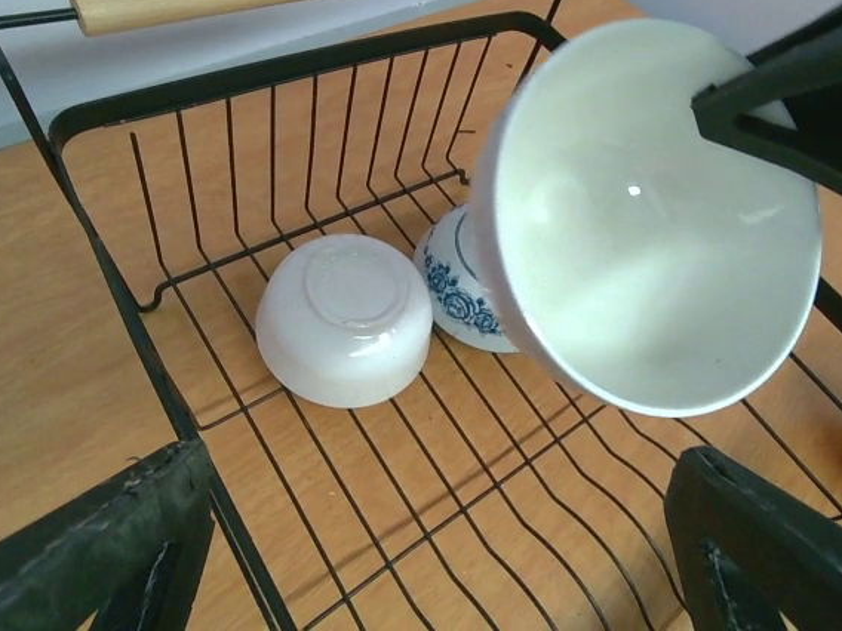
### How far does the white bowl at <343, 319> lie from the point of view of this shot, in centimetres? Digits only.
32.0

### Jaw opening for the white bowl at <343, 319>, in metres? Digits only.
0.100

